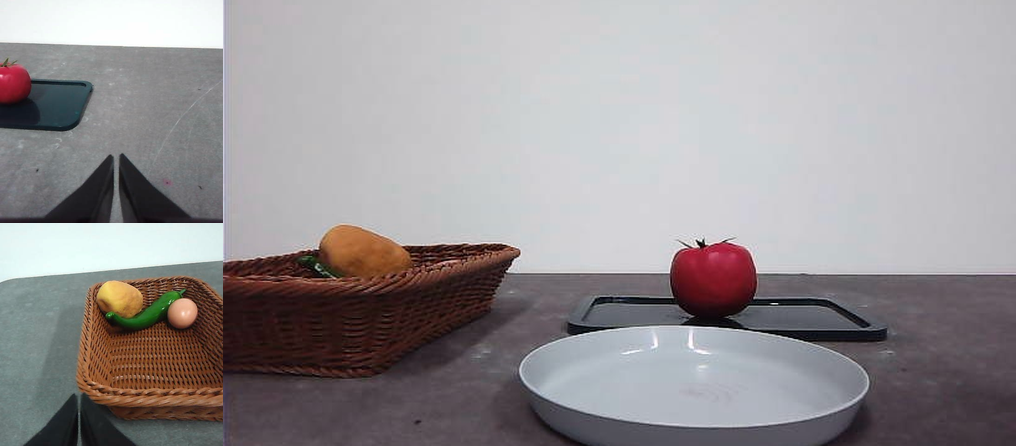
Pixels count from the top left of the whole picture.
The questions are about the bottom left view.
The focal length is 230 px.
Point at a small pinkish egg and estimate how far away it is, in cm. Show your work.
Pixel: (181, 313)
Edge pixels: (171, 324), (193, 302)
Size in pixels = √((193 - 171)² + (324 - 302)²) = 31 px
Physical size ≈ 4.7 cm
Depth = focal length · physical size / size in pixels = 230 · 4.7 / 31 = 34.9 cm
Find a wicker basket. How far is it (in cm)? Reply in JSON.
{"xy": [140, 398], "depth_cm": 19.4}
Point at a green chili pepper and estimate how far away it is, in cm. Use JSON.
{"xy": [147, 314], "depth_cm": 36.8}
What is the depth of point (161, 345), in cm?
33.7
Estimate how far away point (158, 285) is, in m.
0.415
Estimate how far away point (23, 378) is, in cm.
32.0
